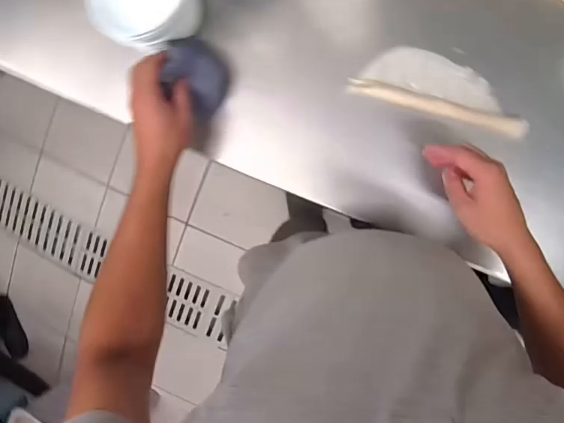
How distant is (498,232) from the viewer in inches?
17.02

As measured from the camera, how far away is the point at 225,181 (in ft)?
4.896

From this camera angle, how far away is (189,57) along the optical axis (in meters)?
0.529

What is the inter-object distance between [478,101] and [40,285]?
63.16 inches

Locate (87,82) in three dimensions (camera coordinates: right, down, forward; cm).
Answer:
(-29.5, -18.7, 63.2)

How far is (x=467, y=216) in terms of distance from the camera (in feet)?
1.465

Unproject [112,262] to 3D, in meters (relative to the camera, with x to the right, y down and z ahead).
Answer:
(-0.165, 0.052, 0.431)

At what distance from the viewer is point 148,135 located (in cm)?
48.8

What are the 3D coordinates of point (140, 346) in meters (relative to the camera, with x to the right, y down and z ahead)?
(-0.135, 0.129, 0.412)

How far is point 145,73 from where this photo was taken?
501 mm

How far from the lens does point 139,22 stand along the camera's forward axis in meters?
0.450

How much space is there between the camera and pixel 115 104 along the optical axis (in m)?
0.618

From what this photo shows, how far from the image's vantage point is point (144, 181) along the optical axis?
47.8 cm
